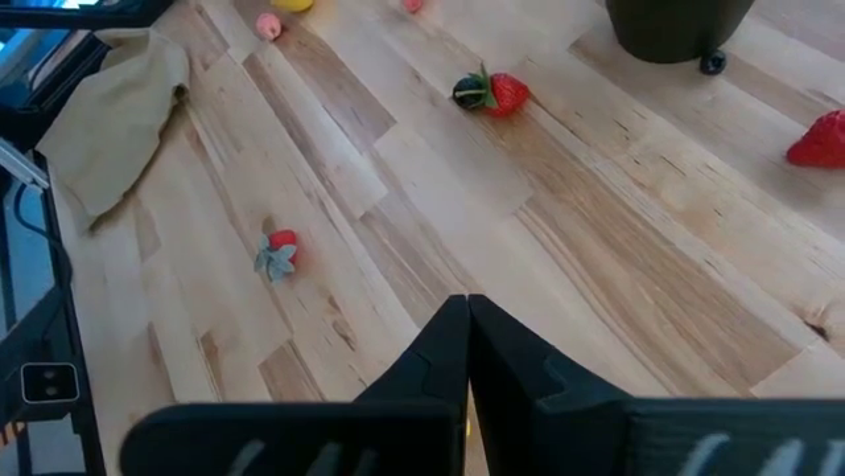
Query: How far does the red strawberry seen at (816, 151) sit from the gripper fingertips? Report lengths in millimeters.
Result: ~254 millimeters
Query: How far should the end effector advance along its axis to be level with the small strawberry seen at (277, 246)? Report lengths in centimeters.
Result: ~23.3 centimeters
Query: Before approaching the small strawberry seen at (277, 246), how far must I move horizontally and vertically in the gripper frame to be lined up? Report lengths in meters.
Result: left 0.138 meters and down 0.074 meters
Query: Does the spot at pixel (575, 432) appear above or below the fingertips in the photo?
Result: below
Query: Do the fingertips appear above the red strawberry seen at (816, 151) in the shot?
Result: no
